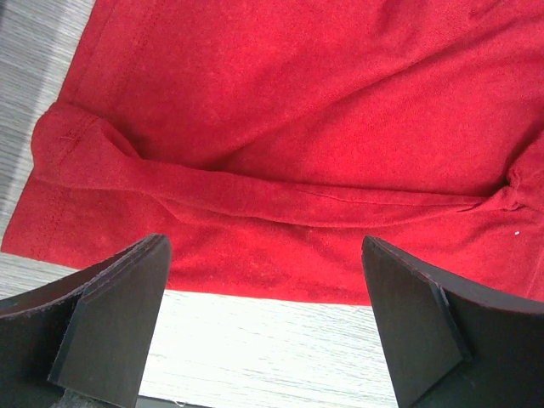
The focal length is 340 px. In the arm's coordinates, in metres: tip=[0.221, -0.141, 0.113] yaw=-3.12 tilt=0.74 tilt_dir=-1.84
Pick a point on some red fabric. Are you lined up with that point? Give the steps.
Red fabric: at (267, 133)
Going straight down, the gripper lands at: (238, 216)
Offset right in the picture ≈ 0.026 m
Offset up in the picture ≈ 0.053 m
Picture right, in the arm's axes = (cos(yaw), sin(yaw)) = (cos(-3.12), sin(-3.12)) = (-1.000, -0.022)
Picture up, in the arm's axes = (-sin(yaw), cos(yaw)) = (0.022, -1.000)
Move = offset right × picture right + offset up × picture up = 0.026 × (-1.000, -0.022) + 0.053 × (0.022, -1.000) = (-0.025, -0.054) m
New position = tip + move = (0.221, -0.141) + (-0.025, -0.054) = (0.196, -0.195) m
Distance to move = √((-0.025)² + (-0.054)²) = 0.060 m
Lined up (within 0.02 m)? 0.060 ≥ 0.02, so no
